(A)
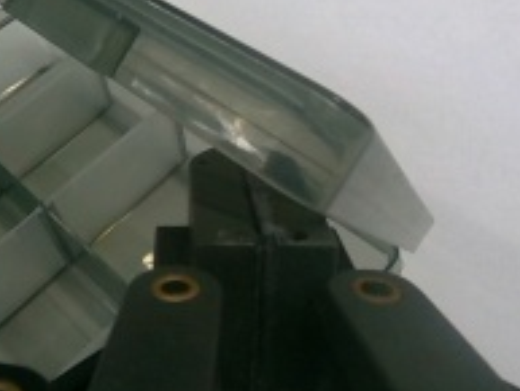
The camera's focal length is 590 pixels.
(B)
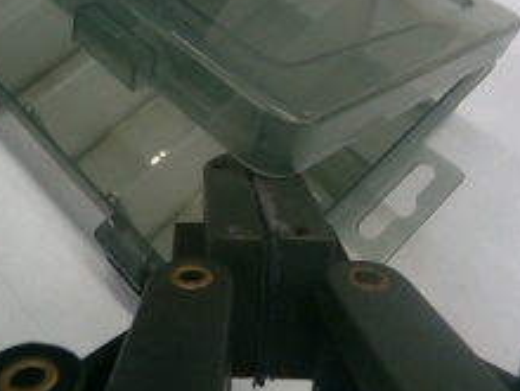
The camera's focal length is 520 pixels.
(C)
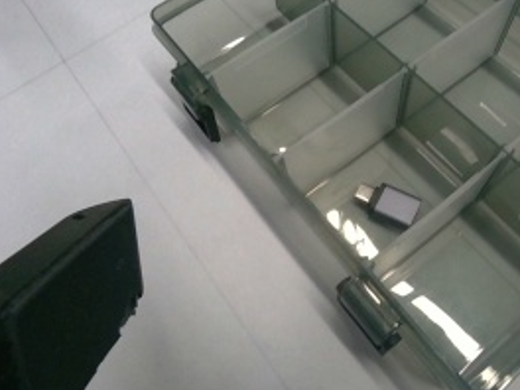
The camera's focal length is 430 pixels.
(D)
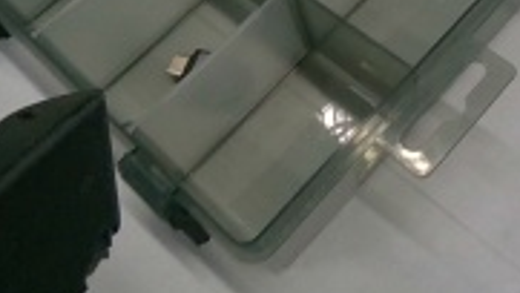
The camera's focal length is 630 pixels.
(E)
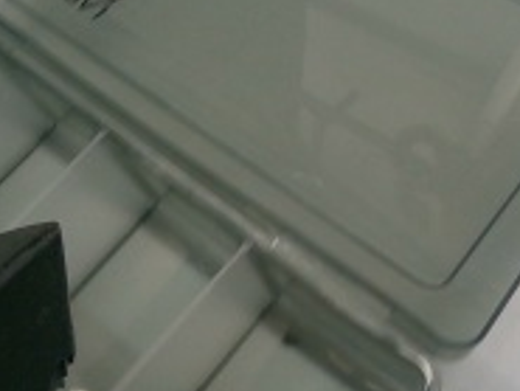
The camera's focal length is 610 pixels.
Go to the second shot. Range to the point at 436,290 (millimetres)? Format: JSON {"value_mm": 185}
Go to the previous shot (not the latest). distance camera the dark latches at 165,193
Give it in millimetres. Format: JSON {"value_mm": 175}
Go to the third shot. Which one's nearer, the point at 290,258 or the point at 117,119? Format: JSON {"value": "point at 290,258"}
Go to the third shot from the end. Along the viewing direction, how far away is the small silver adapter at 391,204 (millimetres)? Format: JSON {"value_mm": 171}
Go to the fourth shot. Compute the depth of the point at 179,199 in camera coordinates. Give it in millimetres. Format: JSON {"value_mm": 175}
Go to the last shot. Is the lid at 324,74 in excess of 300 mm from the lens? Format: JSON {"value": false}
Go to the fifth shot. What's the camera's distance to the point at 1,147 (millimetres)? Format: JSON {"value_mm": 196}
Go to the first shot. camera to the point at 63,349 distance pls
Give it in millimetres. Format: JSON {"value_mm": 206}
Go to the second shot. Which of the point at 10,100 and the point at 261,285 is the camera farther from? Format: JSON {"value": "point at 10,100"}
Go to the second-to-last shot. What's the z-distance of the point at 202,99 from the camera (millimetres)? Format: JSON {"value_mm": 189}
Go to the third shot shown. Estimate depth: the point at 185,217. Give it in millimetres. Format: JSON {"value_mm": 198}
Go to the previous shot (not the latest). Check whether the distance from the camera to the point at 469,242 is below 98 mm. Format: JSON {"value": false}
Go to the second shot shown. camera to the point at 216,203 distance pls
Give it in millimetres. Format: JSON {"value_mm": 87}
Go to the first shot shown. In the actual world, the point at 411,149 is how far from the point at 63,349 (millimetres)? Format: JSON {"value_mm": 162}
